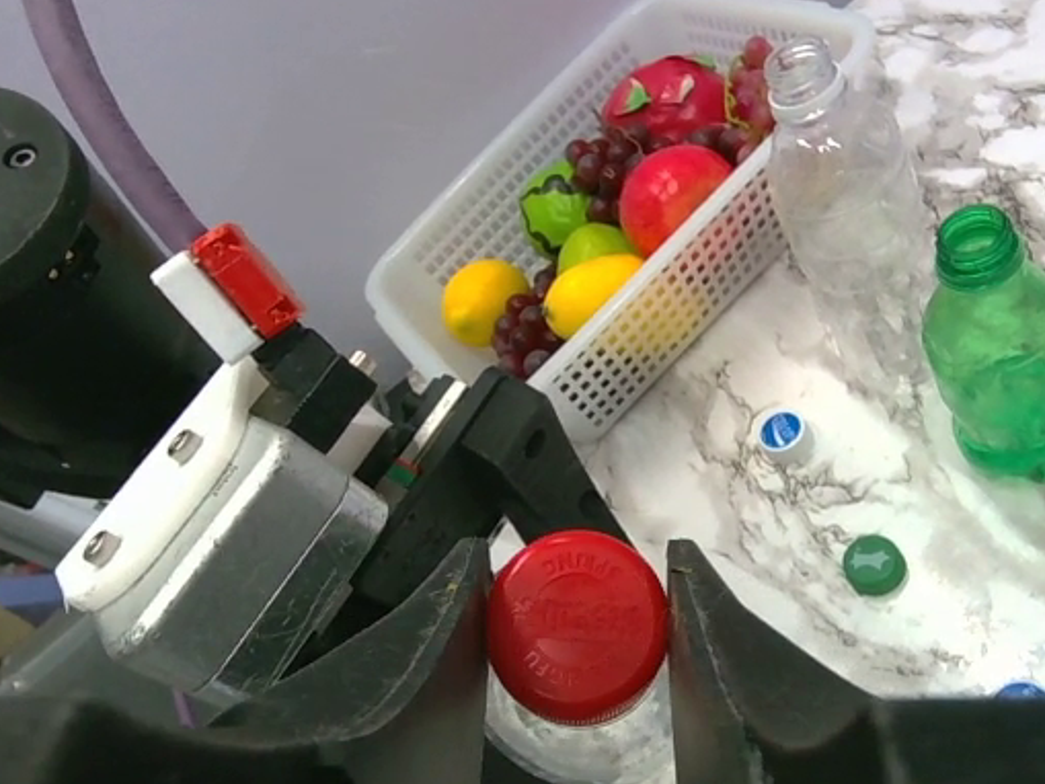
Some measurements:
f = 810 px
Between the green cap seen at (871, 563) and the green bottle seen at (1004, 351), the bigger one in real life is the green bottle.
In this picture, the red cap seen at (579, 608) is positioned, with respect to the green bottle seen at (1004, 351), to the left.
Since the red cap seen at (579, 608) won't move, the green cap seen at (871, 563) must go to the left in the image to meet it.
